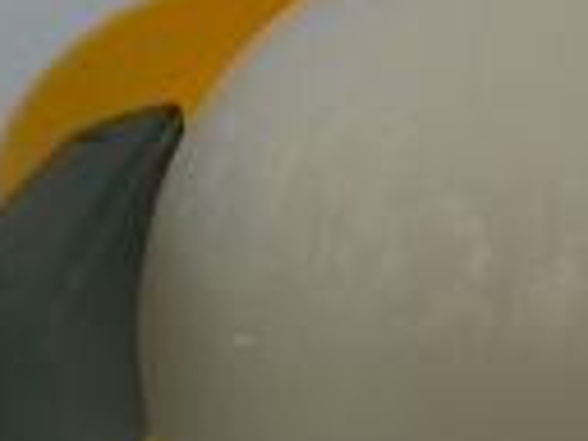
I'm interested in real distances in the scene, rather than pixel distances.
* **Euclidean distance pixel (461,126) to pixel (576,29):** 1.2cm.
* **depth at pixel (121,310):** 8.1cm.
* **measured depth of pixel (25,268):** 7.3cm.
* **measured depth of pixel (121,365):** 8.2cm.
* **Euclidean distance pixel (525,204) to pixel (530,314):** 0.7cm.
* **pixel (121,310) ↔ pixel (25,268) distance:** 1.0cm.
